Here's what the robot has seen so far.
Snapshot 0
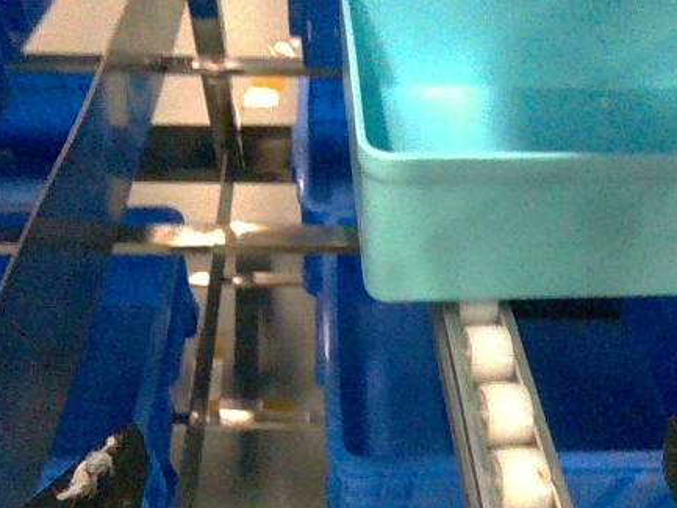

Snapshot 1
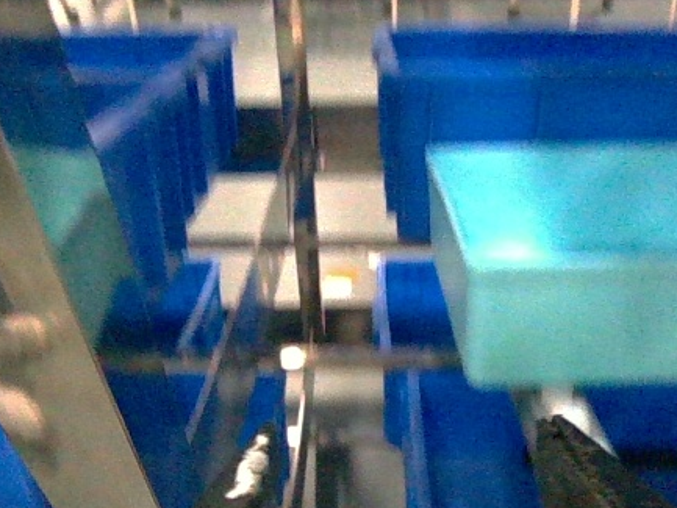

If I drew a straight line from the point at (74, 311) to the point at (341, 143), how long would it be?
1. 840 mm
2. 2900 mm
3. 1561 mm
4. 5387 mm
1. 840 mm
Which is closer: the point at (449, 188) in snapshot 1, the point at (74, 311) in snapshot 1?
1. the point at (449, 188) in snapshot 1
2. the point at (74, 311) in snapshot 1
2. the point at (74, 311) in snapshot 1
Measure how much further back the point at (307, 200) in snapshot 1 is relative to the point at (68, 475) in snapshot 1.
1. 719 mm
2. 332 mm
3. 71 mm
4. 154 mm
1. 719 mm
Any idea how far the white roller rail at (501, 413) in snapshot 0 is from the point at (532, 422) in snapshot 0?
16 mm
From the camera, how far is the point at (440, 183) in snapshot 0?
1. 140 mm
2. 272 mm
2. 272 mm
